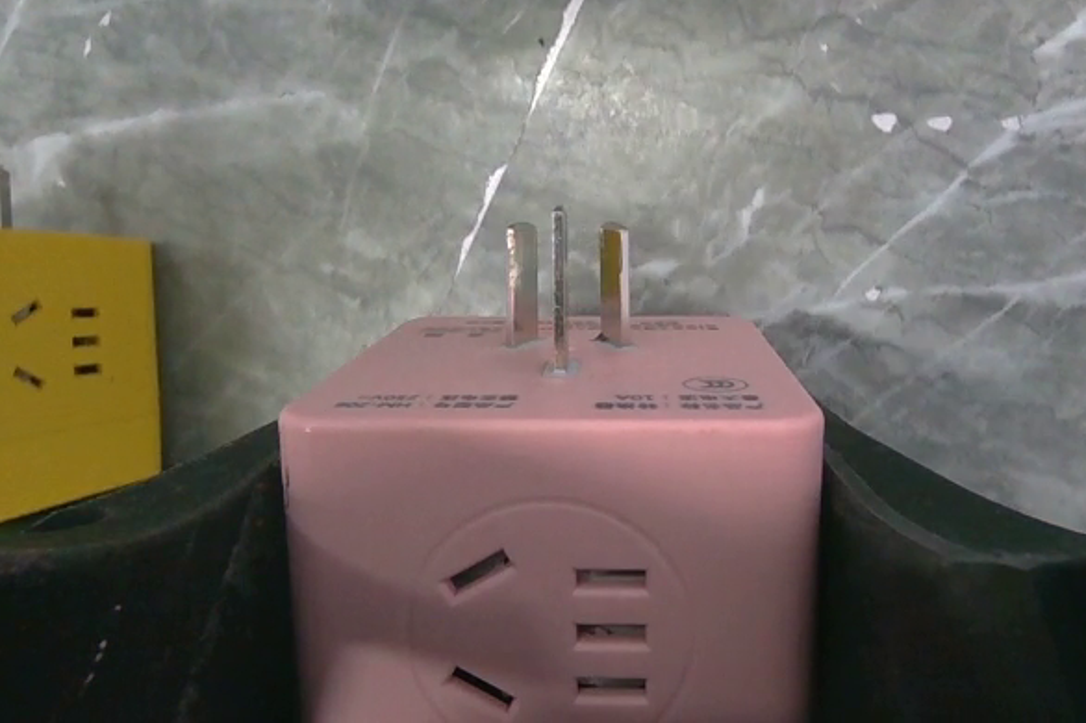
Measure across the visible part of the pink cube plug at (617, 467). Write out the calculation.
Physical size ≈ 6.1 cm
Endpoints: (282, 467), (821, 467)
Size in the image = 821 - 282 = 539 px
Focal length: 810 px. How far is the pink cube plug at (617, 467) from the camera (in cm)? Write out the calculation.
Distance = focal length * physical size / size in the image = 810 * 6.1 / 539 = 9.2 cm
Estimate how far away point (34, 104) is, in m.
0.204
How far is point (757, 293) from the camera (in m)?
0.173
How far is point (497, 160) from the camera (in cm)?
18.1
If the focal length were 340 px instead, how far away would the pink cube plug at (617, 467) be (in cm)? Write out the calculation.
Distance = focal length * physical size / size in the image = 340 * 6.1 / 539 = 3.8 cm
